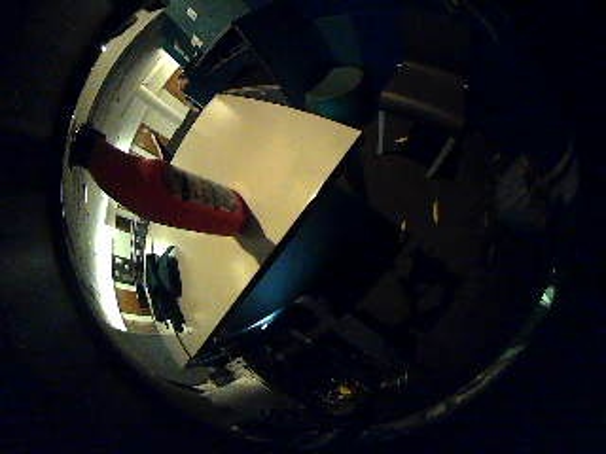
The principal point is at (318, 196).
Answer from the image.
The distance separating the surface at x=425, y=294 and the surface at x=214, y=210 is roughly 112.0 cm.
Looking through the camera, the surface at x=425, y=294 is about 63.4 cm away.
From the viewpoint of this photo, the surface at x=406, y=252 is 76.4 cm away.
Taking depth into account, the surface at x=273, y=69 and the surface at x=408, y=309 are 187.0 cm apart.
